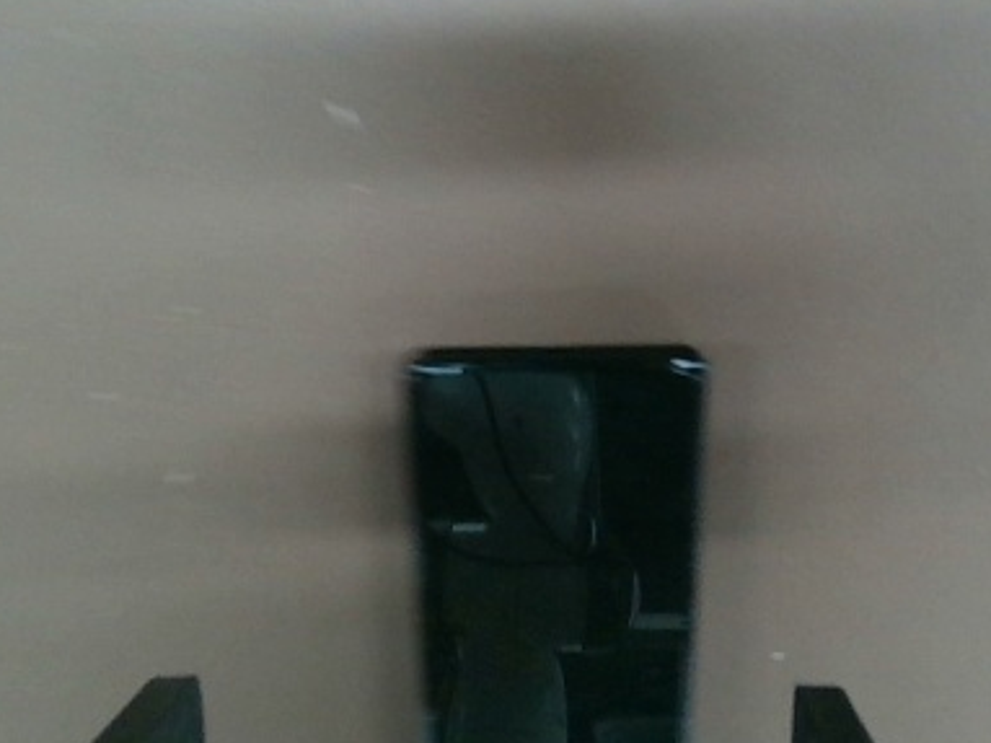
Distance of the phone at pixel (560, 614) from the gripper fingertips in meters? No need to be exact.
Roughly 0.09 metres

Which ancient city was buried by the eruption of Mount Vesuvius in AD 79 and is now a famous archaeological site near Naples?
The city was Pompeii.

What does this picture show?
A dark, glossy, rectangular object that looks like a phone lies on a plain beige-grey surface, with two dark gripper tips at the bottom edge.

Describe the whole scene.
A black, shiny, phone-like rectangle with rounded corners rests on a plain beige-grey surface, and its lower end runs out of the frame. Its glossy face reflects blurry shapes from above. Two dark gripper tips poke in at the bottom, one on each side, and a few small pale marks dot the surface.

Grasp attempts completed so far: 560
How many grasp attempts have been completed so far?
So far, 560 grasp attempts have been completed.

